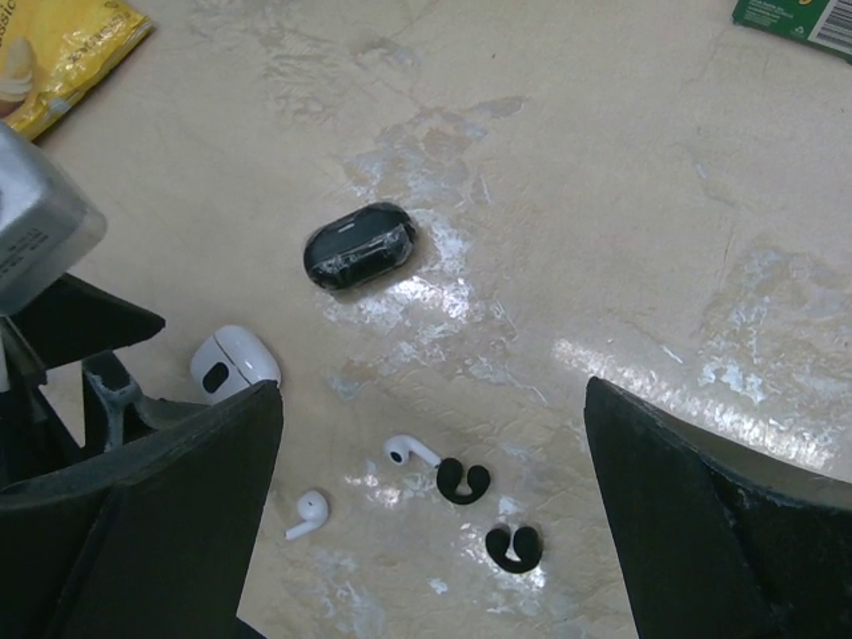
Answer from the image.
The remaining forward travel before the fingers are even with the white charging case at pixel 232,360 is 9.2 cm.
The yellow chip bag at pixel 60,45 lies ahead of the gripper tips, along the gripper axis, by 32.4 cm.
The axial distance from the jaws to the white earbud at pixel 312,506 is 2.3 cm.
The lateral move that lines the hand up with the white earbud at pixel 312,506 is 6.5 cm left.
